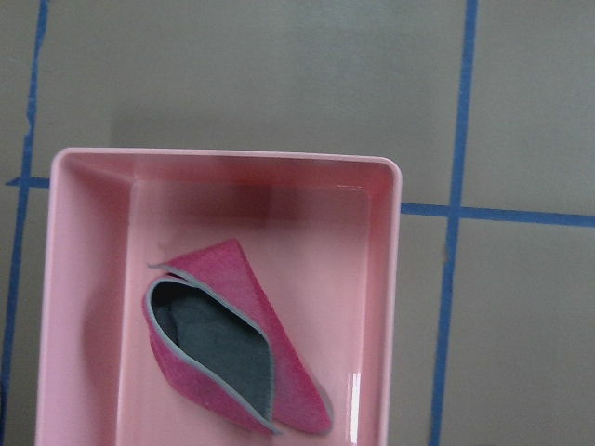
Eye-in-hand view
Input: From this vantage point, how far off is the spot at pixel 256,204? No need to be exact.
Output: 39 cm.
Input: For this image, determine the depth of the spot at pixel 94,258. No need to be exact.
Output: 35 cm.
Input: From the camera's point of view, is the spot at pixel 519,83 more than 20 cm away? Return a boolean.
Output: True
